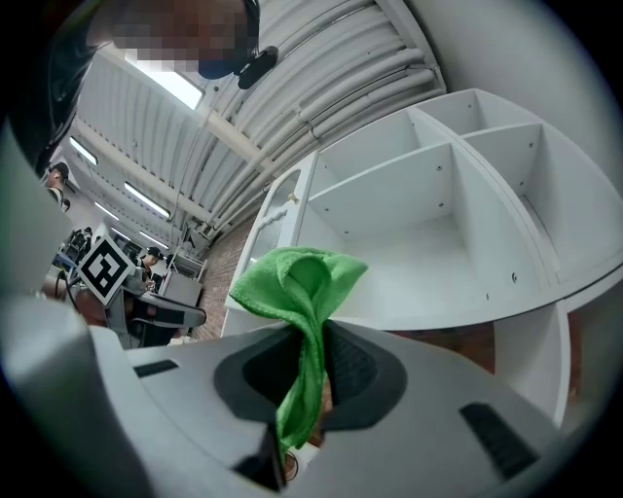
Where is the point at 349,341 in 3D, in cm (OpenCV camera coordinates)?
(2.0, 5.1, 7.1)

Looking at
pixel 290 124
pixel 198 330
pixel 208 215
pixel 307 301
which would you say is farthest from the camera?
pixel 208 215

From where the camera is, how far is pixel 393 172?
29.8 centimetres

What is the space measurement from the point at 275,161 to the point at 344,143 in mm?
999

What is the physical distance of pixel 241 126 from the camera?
1309 mm

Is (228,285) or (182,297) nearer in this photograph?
(228,285)

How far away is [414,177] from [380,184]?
86 mm

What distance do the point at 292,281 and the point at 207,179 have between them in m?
2.881

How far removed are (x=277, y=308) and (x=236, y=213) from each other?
234.0cm

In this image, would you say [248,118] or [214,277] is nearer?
[248,118]

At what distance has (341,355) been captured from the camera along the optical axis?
7.6 centimetres

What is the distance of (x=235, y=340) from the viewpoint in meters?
0.065

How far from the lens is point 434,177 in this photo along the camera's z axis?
276 mm

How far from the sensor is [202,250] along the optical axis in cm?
348.6

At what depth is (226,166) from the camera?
181.0 centimetres

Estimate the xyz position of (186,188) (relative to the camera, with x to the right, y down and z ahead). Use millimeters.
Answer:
(-2456, -1172, 2218)

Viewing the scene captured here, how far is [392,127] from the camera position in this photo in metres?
0.421
